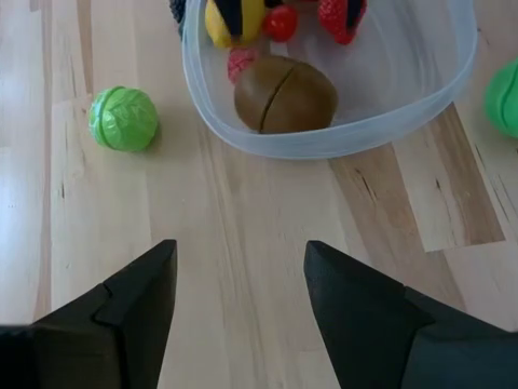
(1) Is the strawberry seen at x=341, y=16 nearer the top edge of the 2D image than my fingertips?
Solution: Yes.
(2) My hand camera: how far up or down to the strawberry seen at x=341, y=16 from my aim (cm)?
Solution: Up 9.0 centimetres.
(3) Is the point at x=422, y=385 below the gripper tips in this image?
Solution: Yes.
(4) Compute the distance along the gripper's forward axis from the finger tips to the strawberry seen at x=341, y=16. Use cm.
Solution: 16.2 centimetres.
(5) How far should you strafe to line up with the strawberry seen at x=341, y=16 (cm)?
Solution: Right 7.2 centimetres.
